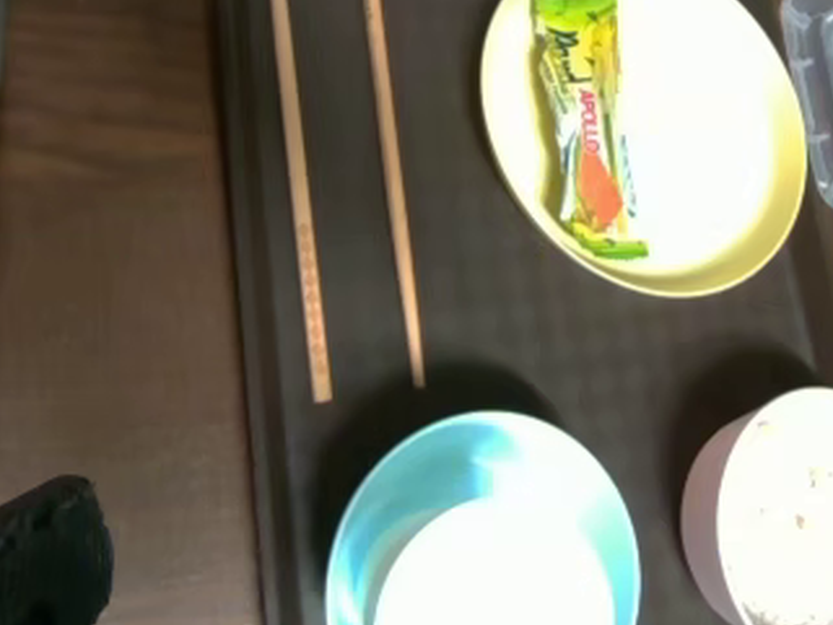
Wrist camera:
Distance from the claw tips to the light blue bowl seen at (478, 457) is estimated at two hundred twenty-five millimetres.
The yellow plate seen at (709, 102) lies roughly three hundred ninety millimetres from the fingertips.
